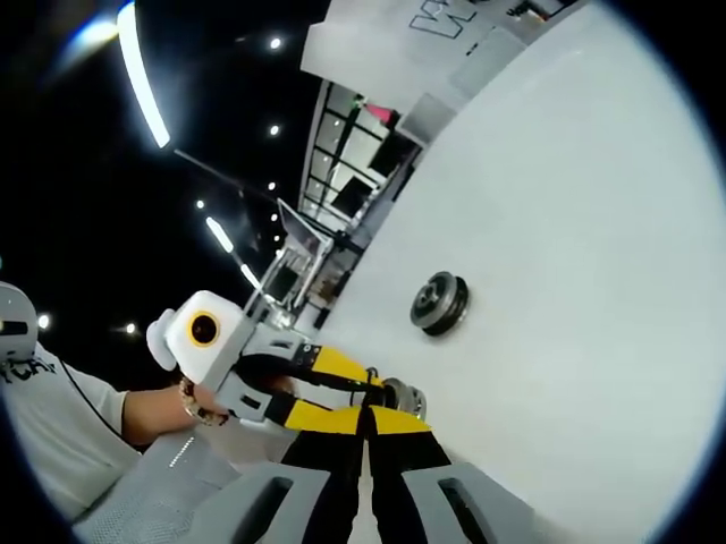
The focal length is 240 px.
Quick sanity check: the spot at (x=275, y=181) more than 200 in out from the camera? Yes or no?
No.
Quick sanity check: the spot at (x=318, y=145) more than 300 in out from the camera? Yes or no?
No.
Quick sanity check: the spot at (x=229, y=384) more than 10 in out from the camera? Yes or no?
No.
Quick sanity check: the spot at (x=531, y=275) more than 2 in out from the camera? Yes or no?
Yes.
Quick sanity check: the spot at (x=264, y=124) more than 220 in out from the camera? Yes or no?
No.
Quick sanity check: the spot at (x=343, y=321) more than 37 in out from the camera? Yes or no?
No.
